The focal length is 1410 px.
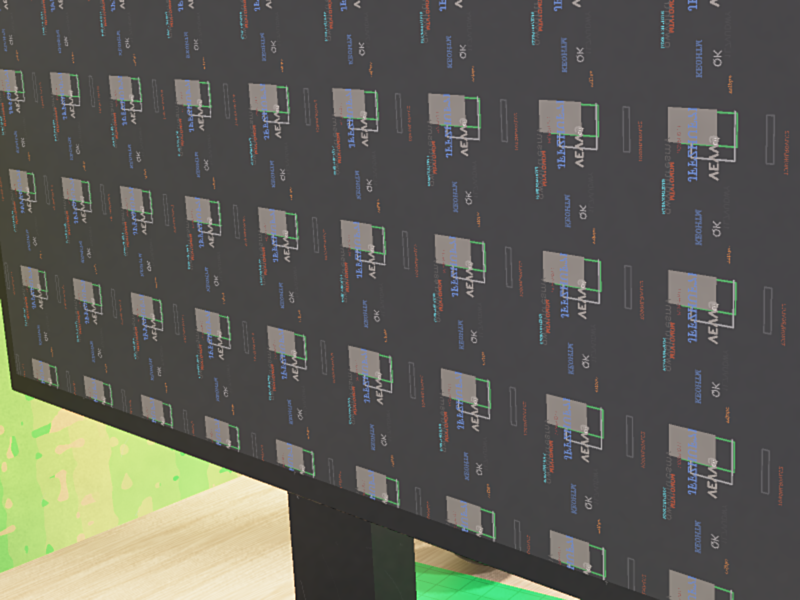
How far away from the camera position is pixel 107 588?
858 millimetres

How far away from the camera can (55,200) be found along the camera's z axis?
70.9 cm

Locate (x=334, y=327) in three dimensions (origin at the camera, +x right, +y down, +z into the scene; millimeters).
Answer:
(-27, 11, 572)

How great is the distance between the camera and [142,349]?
0.680 meters

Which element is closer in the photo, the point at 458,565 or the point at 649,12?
the point at 649,12

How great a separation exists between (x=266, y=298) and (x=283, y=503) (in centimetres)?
40.1

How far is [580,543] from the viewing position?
0.499 m

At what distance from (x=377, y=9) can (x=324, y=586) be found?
0.263 m

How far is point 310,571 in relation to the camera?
0.636 meters

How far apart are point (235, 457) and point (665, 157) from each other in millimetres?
283

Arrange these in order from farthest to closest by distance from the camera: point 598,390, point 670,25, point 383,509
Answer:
point 383,509 > point 598,390 > point 670,25

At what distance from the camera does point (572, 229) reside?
472 millimetres

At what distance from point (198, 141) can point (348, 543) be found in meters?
0.186

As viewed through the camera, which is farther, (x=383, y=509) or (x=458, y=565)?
(x=458, y=565)

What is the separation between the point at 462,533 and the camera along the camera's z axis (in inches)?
21.40

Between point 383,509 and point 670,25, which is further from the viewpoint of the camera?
point 383,509

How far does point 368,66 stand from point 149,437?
25.4 centimetres

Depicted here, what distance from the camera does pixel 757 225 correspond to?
42.0cm

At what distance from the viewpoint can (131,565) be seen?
88.9cm

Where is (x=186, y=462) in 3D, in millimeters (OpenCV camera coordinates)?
(-161, 123, 1064)

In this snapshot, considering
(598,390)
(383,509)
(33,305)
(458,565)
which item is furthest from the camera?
(458,565)

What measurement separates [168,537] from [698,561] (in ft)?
1.750

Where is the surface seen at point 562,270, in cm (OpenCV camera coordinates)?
(5.5, -1.0, 47.9)
